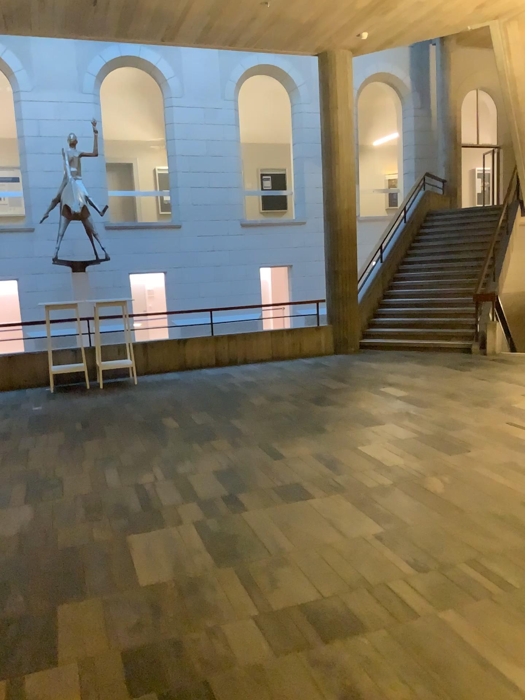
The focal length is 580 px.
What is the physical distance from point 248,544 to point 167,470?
1386 mm

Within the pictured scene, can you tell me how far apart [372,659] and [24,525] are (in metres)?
2.34

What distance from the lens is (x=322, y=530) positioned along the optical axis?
337cm

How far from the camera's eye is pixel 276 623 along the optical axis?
2529mm

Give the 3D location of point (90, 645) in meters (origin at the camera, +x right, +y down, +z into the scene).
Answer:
(-0.72, 1.27, 2.44)

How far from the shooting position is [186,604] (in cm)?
270

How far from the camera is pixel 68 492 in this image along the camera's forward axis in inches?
162

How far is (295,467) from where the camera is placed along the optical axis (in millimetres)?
4395

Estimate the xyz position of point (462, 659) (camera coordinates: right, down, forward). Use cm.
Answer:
(78, 123, 225)

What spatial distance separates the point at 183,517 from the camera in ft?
11.9

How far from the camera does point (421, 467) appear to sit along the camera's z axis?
4262 mm

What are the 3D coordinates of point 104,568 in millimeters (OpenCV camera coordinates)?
(-825, 1187, 3047)

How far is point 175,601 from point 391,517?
1.43 metres

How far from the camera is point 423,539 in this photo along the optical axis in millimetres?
3217

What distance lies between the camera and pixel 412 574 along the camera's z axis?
286cm
